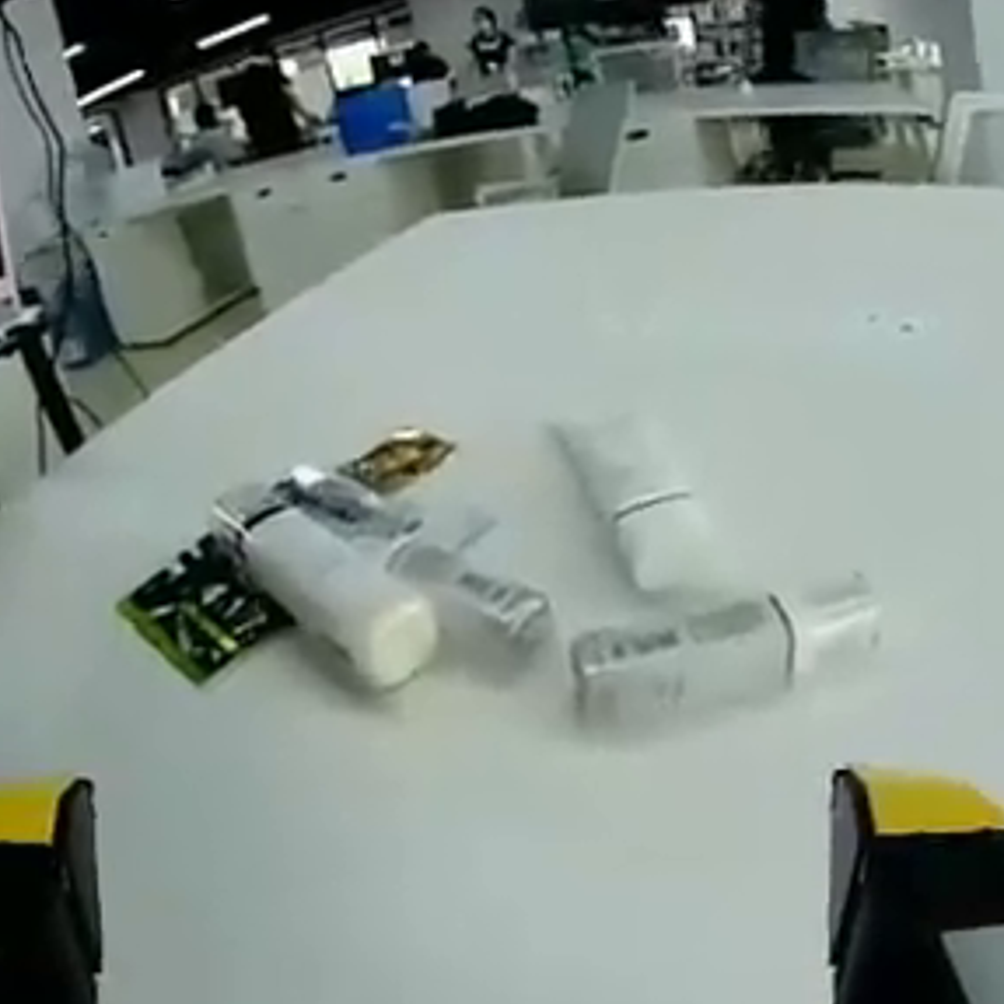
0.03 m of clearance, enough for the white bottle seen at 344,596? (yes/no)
no
